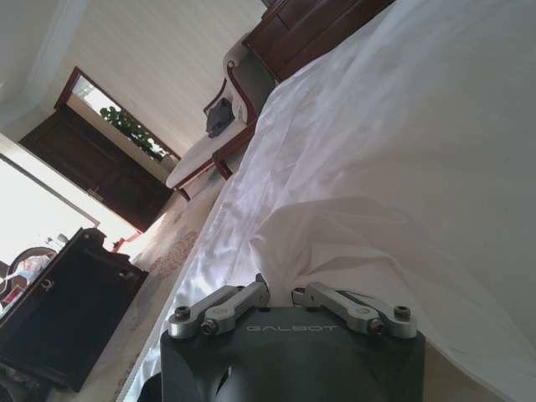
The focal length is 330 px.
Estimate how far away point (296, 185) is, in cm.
48.8
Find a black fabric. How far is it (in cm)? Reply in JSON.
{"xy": [220, 117], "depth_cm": 343.8}
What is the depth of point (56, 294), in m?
2.883
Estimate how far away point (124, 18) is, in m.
3.537
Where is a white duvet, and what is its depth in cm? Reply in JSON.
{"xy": [383, 183], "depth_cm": 34.9}
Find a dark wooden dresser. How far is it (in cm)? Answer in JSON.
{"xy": [296, 31], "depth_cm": 275.3}
